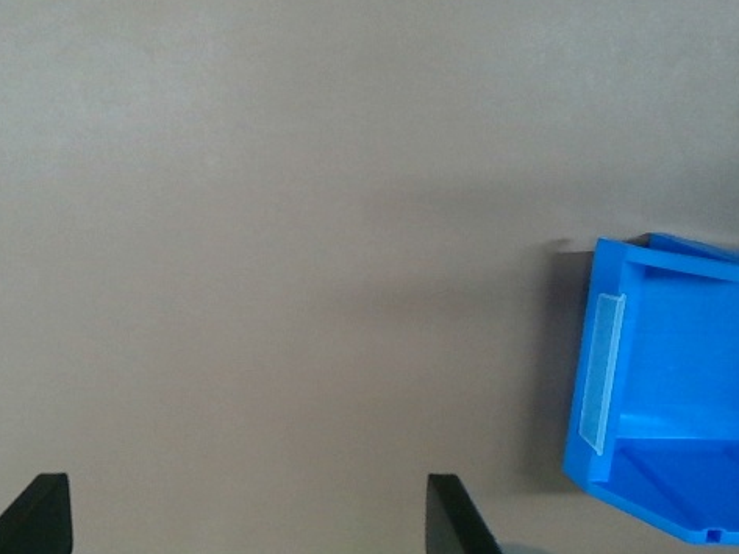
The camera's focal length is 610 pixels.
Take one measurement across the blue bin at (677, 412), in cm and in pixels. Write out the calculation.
True size: about 26.7 cm
Opposite edges: (673, 237), (673, 534)
Size in pixels = 534 - 237 = 297 px
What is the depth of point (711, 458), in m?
0.623
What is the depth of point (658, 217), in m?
0.585
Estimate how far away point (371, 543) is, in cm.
68.3
